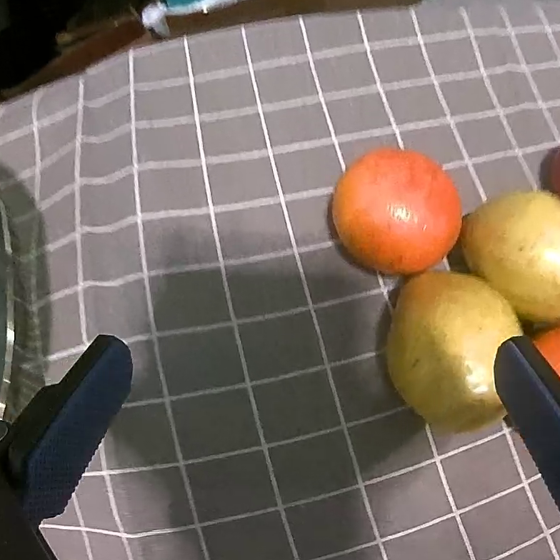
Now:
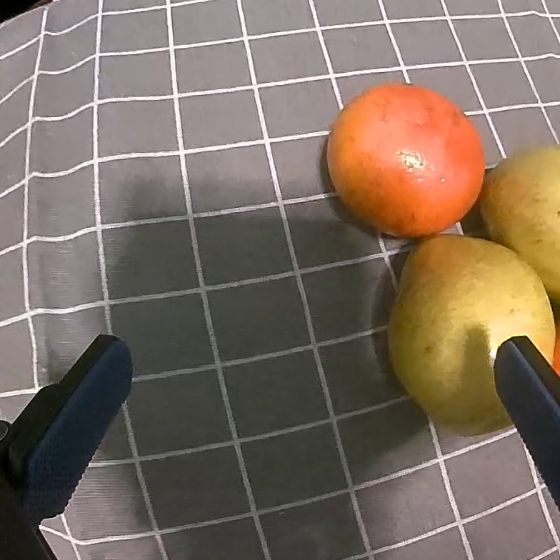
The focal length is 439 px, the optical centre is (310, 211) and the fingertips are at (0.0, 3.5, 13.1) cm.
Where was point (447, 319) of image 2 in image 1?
[429, 337]
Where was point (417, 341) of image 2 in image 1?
[406, 357]
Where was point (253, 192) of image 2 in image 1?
[272, 241]
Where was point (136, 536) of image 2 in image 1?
[179, 529]
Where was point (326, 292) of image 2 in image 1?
[335, 322]
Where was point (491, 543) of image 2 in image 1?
[483, 531]
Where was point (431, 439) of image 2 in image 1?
[428, 442]
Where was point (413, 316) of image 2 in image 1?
[403, 337]
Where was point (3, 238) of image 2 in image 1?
[58, 283]
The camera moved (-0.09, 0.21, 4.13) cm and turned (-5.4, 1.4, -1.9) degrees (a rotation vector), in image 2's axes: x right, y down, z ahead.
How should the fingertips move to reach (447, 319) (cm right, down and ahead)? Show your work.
Match in image 1: (429, 337)
Lens distortion: small
With the camera's turn undone = (429, 337) rotated by (5.4, -1.4, 1.9) degrees = (412, 296)
Disparity in x = 412 - 447 = -35 px
Pixels from centre = 412 - 310 = 102 px
Depth = (focal length * move right - pixels from centre * move ahead) / disparity = (439 * (-0.09) - 102 * 4.13) / (-35) = (-39.51 - 421.26) / (-35) = -460.77 / (-35) = 13.2 cm
Right of the camera ~ 4.3 cm
Down from the camera ~ 3.4 cm
Offset = (right, down, depth) - fingertips = (4.3, 3.4, 13.2) - (0.0, 3.5, 13.1) = (4.3, -0.1, 0.1) cm
Is that point where the fingertips would close? maybe
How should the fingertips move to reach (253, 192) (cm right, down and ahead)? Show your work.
Match in image 1: (272, 241)
Lens distortion: small
With the camera's turn undone = (272, 241) rotated by (5.4, -1.4, 1.9) degrees = (261, 198)
Disparity in x = 261 - 253 = 8 px, too small to triangulate
Depth ~ 19.6 cm
Right of the camera = (x - centre x) * depth / focal length = (253 - 310) * 19.6 / 439 = -2.5 cm
Down from the camera = (y - centre y) * depth / focal length = (192 - 211) * 19.6 / 439 = -0.8 cm
Offset = (right, down, depth) - fingertips = (-2.5, -0.8, 19.6) - (0.0, 3.5, 13.1) = (-2.5, -4.3, 6.5) cm
Is that point where the fingertips would close? no
